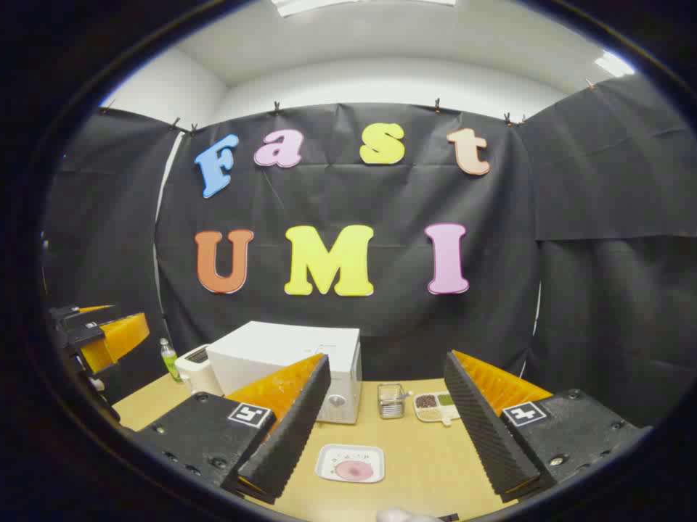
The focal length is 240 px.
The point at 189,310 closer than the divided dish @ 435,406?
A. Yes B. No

B

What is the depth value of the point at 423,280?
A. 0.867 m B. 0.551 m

A

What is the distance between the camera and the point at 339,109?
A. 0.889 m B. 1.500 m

A

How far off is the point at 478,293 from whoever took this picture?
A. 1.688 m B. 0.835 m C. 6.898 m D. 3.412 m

B

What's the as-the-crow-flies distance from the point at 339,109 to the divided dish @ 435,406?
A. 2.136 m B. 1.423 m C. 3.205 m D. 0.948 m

B

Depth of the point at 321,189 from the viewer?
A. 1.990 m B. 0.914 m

B

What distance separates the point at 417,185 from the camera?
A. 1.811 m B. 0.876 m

B

